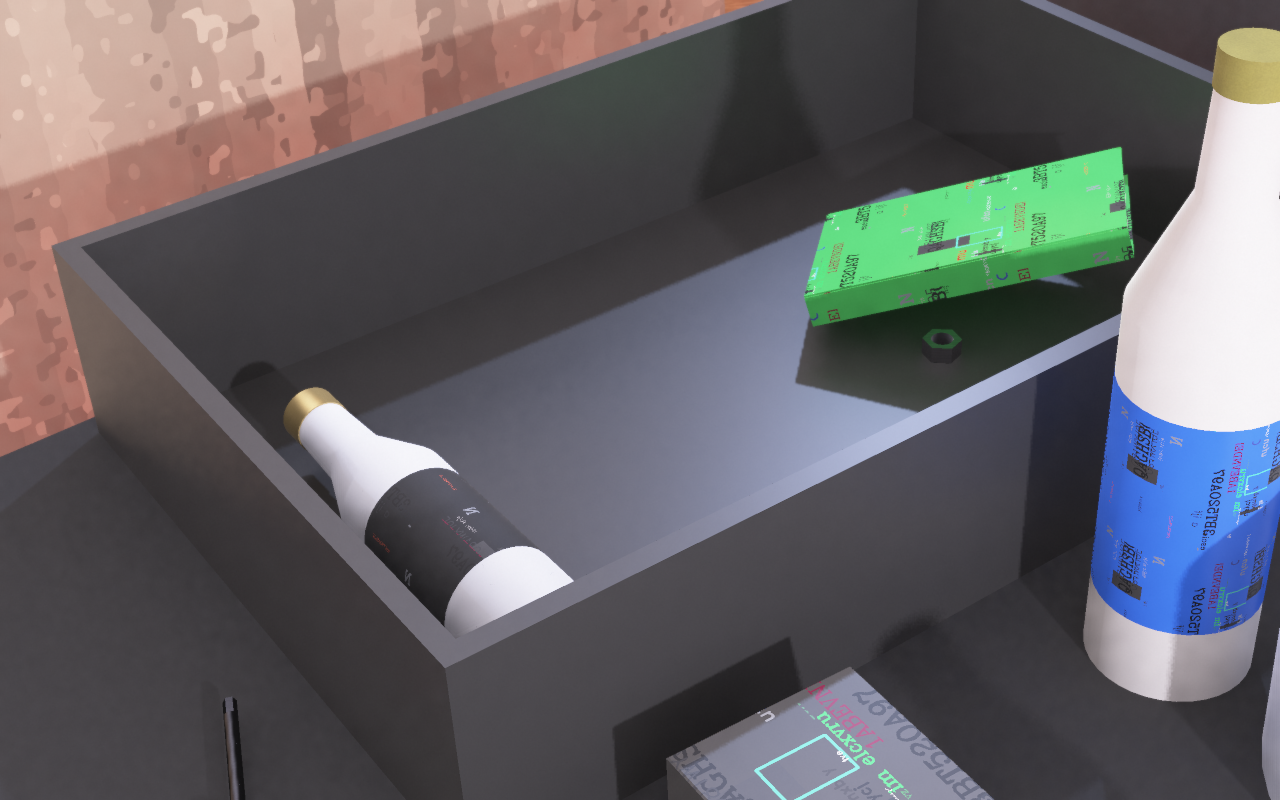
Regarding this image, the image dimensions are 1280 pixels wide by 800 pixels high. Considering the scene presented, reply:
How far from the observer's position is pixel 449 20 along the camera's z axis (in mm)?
1344

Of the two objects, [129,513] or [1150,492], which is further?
[129,513]

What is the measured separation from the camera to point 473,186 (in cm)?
112.8

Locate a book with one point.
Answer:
(972, 237)

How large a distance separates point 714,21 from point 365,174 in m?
0.25

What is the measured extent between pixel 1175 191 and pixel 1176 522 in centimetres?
39.1

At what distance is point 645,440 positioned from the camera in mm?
1035

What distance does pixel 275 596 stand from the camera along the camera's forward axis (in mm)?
889

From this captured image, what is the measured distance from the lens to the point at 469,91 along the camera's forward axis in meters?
1.38

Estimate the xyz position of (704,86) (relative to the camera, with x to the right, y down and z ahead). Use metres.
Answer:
(0.040, -0.195, 1.198)

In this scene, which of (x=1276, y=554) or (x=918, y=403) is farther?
(x=918, y=403)

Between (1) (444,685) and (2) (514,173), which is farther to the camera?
(2) (514,173)

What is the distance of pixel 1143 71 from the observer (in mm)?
1130

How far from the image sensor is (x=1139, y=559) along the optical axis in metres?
0.83

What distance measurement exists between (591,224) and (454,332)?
124mm

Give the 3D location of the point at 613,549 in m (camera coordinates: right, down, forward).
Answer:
(-0.013, 0.074, 0.962)

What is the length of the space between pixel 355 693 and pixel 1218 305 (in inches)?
15.57

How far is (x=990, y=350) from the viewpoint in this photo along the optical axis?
1090mm
